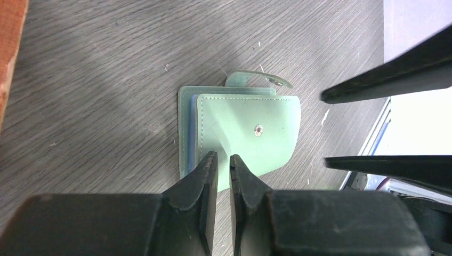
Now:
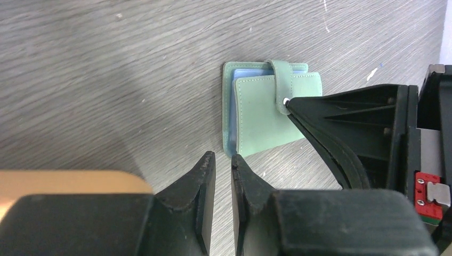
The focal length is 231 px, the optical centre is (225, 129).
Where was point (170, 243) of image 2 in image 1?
on the gripper
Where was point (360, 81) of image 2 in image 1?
[315, 129]
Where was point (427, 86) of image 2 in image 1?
moved
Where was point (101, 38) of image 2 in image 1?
out of view
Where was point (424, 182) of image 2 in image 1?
out of view
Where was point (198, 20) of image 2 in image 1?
[94, 166]
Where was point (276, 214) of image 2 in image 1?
on the gripper
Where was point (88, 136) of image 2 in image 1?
out of view
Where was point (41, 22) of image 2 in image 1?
out of view
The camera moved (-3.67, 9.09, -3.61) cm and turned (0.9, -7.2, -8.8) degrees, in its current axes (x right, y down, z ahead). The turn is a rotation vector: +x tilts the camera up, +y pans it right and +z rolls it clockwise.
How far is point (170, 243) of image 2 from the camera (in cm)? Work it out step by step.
In image 1: it moves with the camera, so can't triangulate
Depth by eye ≈ 4.9 cm
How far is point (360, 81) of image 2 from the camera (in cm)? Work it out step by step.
In image 1: (315, 129)
Lens distortion: small
Without the rotation = (315, 129) rotated by (-0.9, 7.2, 8.8) degrees = (349, 150)
Shift in y = 150 - 81 = 69 px
Pixels from centre = 150 - 129 = 21 px
Depth = (focal length × move down - pixels from centre × move ahead) / shift = (231 × 9.09 - 21 × (-3.61)) / 69 = (2099.79 - (-75.81)) / 69 = 2175.6 / 69 = 31.5 cm
